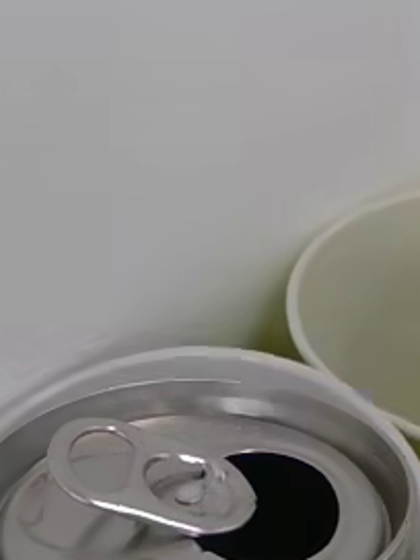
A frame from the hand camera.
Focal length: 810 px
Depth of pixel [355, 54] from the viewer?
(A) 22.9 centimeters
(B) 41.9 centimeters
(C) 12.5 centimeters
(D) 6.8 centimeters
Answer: B
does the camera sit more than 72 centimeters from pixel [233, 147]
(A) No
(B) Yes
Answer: A
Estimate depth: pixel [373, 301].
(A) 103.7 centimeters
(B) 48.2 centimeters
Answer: B
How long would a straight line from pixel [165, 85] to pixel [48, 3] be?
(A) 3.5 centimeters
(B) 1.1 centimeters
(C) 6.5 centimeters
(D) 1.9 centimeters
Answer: C
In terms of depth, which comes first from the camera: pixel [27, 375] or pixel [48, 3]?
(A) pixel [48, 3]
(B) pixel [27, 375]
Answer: A
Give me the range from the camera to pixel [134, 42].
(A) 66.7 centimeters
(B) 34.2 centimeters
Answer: B
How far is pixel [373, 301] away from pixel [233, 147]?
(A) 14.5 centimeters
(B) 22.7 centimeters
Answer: A
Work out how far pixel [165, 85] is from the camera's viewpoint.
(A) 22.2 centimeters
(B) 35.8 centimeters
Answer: B
